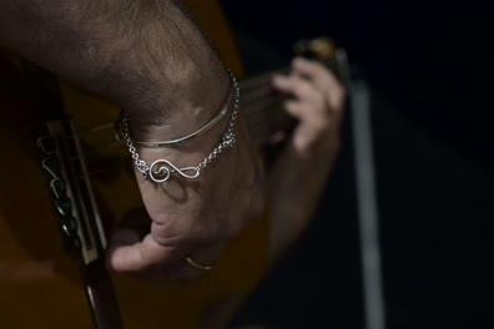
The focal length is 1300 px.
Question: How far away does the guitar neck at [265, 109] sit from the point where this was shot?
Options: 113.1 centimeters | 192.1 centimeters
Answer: 113.1 centimeters

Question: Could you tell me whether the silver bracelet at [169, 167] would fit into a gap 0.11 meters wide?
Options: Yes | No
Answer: Yes

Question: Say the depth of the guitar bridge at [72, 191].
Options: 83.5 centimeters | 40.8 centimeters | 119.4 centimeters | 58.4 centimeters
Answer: 83.5 centimeters

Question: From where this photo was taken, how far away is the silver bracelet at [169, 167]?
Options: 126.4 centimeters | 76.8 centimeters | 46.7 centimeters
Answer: 76.8 centimeters

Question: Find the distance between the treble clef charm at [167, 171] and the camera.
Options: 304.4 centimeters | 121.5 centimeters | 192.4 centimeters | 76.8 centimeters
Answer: 76.8 centimeters

